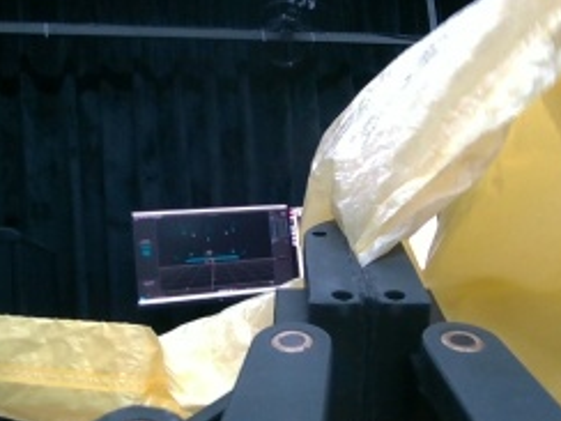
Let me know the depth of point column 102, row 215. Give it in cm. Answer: 207.5 cm
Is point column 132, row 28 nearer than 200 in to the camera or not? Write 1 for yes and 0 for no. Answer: 1
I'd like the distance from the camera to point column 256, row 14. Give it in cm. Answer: 230.7 cm
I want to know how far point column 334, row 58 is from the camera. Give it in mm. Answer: 2402 mm
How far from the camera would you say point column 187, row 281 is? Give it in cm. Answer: 187.2 cm
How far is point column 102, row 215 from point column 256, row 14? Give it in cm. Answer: 112.1 cm
